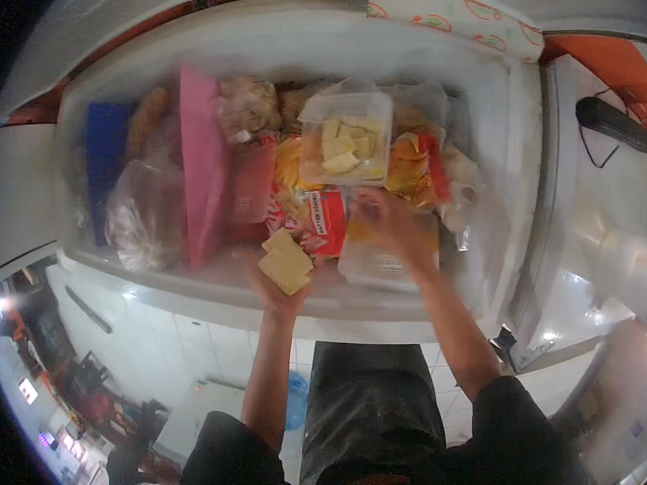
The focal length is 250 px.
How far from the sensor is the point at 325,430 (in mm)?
426

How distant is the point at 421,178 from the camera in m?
0.47

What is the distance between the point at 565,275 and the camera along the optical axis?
316 millimetres

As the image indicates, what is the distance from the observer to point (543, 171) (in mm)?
338

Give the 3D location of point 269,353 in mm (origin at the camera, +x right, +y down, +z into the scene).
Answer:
(-90, 177, 367)

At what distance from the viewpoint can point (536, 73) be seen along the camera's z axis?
0.897 feet

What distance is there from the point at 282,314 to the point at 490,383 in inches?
13.29

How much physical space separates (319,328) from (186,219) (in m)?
0.36

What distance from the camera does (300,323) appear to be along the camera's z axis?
1.607 feet

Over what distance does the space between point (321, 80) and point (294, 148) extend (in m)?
0.24

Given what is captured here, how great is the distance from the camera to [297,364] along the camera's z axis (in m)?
1.47

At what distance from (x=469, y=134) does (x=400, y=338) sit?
1.596ft

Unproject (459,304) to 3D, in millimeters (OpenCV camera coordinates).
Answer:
(195, 92, 316)

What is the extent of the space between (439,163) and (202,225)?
536 millimetres

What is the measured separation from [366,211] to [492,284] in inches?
12.21

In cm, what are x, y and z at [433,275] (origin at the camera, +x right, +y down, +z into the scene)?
(15.6, 4.8, 33.0)

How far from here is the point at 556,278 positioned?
1.090 feet

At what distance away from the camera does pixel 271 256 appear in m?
0.41
